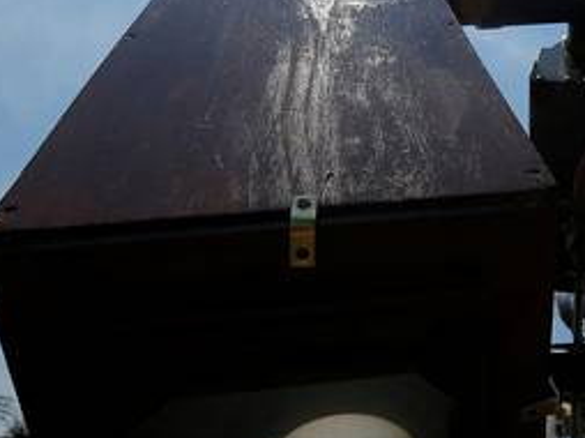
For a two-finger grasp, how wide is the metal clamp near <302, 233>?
My estimate is 1.6 centimetres.
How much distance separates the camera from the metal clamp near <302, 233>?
The depth is 71.9 centimetres.
